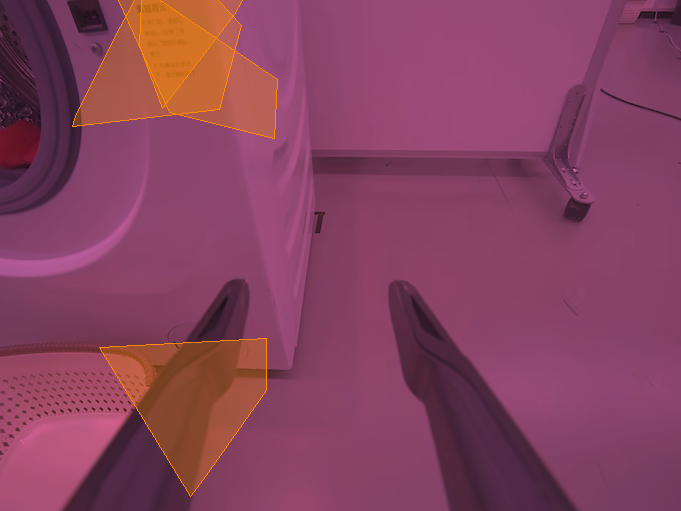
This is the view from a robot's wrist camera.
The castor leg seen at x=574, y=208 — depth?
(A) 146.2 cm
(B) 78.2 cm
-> (B) 78.2 cm
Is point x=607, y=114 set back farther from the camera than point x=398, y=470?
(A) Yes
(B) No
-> (A) Yes
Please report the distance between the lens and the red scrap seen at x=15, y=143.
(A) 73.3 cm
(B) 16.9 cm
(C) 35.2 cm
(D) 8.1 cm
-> (C) 35.2 cm
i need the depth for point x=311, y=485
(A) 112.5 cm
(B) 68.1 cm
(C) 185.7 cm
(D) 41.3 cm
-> (D) 41.3 cm
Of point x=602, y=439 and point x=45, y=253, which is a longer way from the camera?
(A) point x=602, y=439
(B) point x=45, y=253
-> (A) point x=602, y=439
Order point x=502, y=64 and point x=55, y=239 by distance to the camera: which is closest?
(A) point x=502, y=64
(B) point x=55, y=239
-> (B) point x=55, y=239
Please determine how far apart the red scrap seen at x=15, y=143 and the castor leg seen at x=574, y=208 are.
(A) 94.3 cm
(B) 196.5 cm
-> (A) 94.3 cm
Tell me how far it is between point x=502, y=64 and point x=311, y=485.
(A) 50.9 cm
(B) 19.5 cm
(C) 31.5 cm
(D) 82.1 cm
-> (D) 82.1 cm
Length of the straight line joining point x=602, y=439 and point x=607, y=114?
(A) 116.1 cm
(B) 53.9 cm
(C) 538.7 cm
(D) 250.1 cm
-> (A) 116.1 cm
